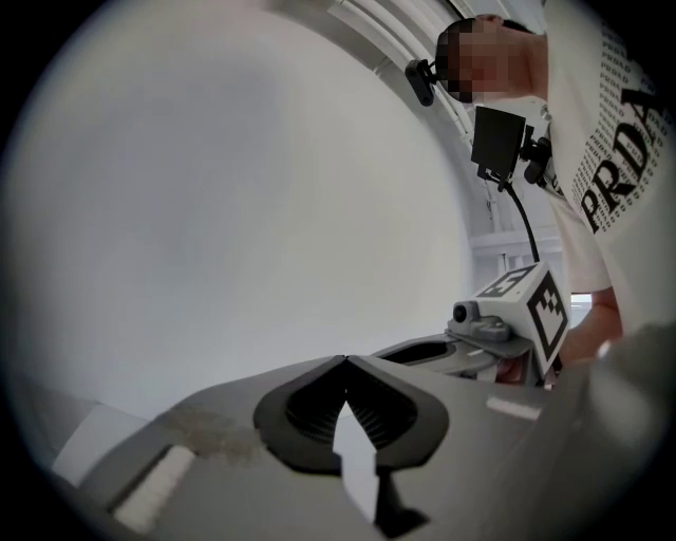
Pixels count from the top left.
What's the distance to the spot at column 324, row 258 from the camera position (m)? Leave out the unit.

0.403

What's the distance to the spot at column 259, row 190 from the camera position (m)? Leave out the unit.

0.311

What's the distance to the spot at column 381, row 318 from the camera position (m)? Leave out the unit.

0.518

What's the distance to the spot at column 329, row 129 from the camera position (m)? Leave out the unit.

0.423

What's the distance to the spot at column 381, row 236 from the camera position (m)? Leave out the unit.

0.533

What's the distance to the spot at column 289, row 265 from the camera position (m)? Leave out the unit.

0.350

